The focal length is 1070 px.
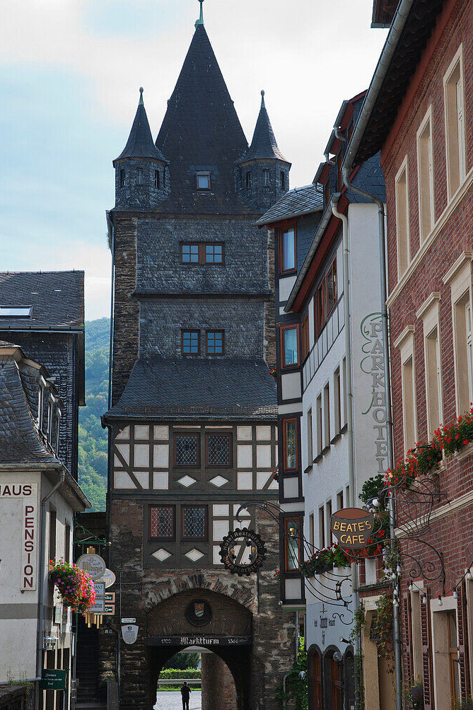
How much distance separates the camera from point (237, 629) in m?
32.7

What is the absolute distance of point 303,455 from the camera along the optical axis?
23.1 m

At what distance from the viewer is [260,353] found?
3695 cm

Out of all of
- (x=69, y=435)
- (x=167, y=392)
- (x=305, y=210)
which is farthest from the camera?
(x=167, y=392)

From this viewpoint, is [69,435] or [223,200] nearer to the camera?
[69,435]

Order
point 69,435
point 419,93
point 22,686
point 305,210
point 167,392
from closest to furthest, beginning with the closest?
point 419,93 < point 22,686 < point 305,210 < point 69,435 < point 167,392

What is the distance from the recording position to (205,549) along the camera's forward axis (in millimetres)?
32401

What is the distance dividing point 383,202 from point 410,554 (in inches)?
207

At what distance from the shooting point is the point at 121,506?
32244mm

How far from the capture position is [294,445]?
77.8 feet

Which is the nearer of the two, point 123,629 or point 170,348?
point 123,629

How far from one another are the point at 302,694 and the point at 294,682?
0.49 meters

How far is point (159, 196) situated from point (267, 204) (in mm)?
3914

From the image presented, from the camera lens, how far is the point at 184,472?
32904 millimetres

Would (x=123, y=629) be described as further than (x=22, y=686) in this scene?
Yes

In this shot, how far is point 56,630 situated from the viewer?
21.6m

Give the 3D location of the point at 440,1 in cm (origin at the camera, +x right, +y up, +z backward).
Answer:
(187, 324, -981)

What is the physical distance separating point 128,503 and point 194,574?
9.50ft

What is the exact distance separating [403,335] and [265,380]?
76.3 ft

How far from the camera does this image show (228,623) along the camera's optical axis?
32681 millimetres

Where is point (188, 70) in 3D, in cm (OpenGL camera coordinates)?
(-187, 1105, -4153)

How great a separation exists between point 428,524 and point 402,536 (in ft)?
5.58

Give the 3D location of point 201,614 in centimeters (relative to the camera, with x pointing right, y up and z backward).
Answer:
(-105, -787, -3258)
